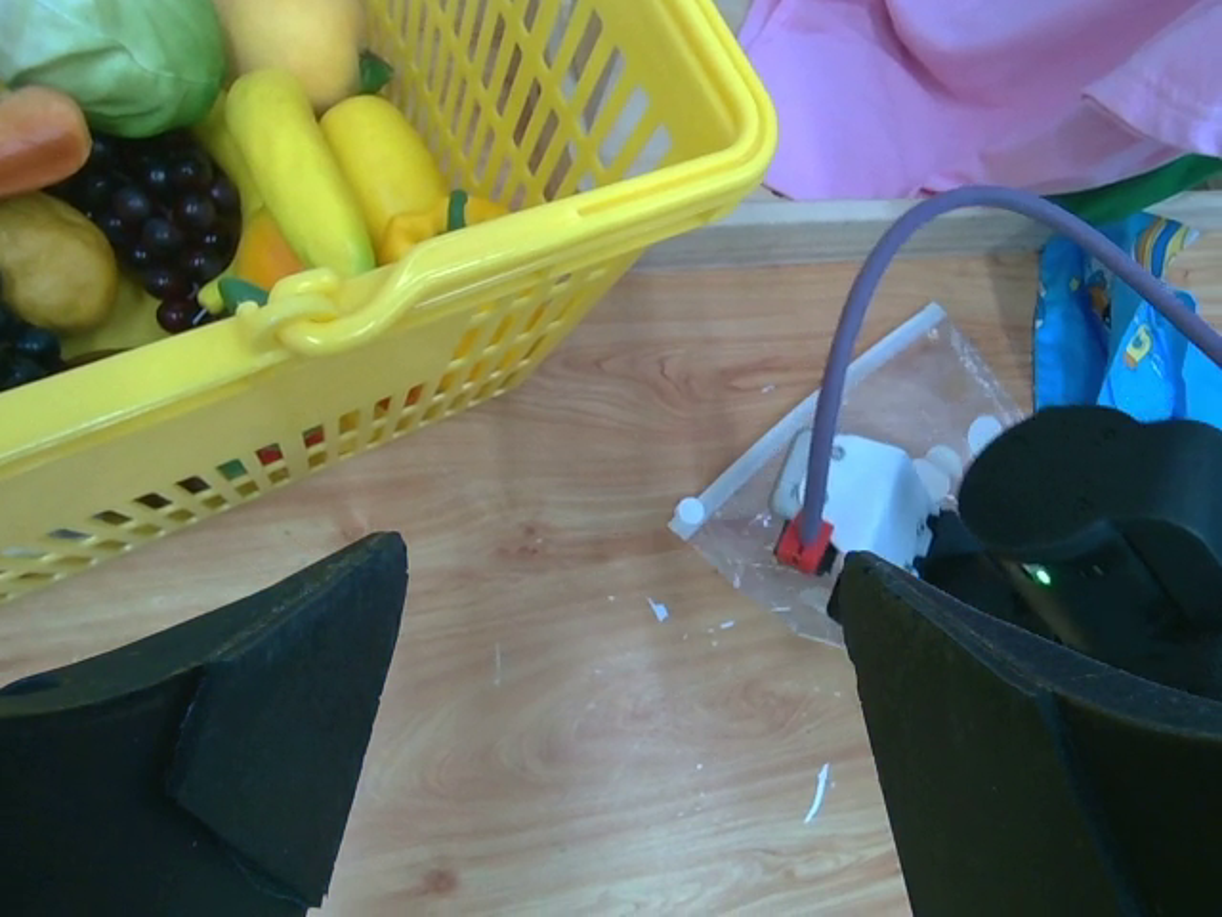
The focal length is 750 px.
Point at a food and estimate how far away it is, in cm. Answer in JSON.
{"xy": [58, 262], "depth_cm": 32.2}
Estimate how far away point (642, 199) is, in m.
0.20
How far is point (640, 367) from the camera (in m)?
0.46
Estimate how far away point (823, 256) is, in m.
0.51
